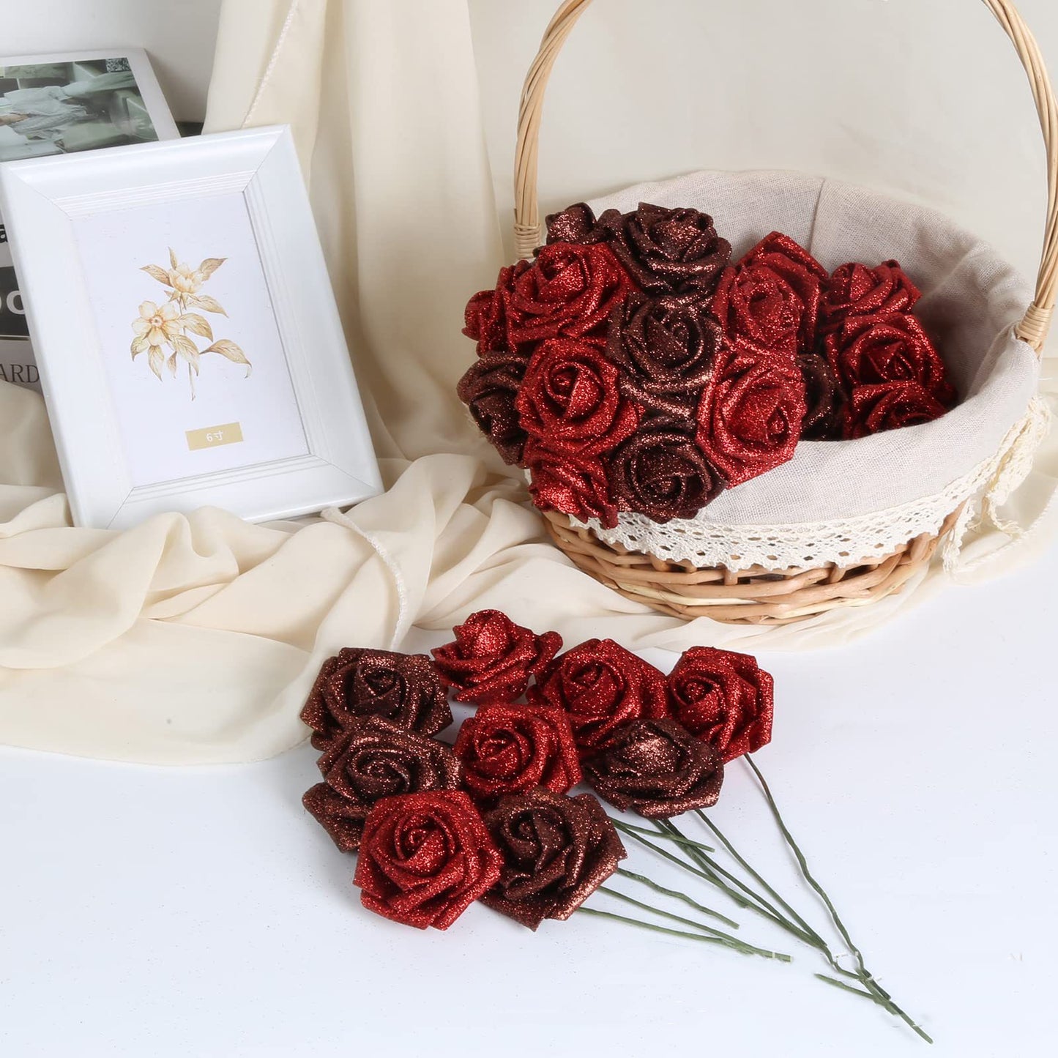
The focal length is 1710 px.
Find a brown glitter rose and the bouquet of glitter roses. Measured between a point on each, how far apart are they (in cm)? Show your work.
Brown glitter rose: pixel (375, 775), depth ~ 85.8 cm
Bouquet of glitter roses: pixel (534, 775), depth ~ 85.9 cm
Difference across the image ~ 8.0 cm
Depth difference = 85.9 - 85.8 = 0.1 cm
Total distance = sqrt(difference across the image**2 + depth difference**2) = sqrt(8.0**2 + 0.1**2) = 8.0 cm
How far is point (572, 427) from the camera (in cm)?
91.3
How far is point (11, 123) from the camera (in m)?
1.169
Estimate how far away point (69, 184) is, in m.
1.072
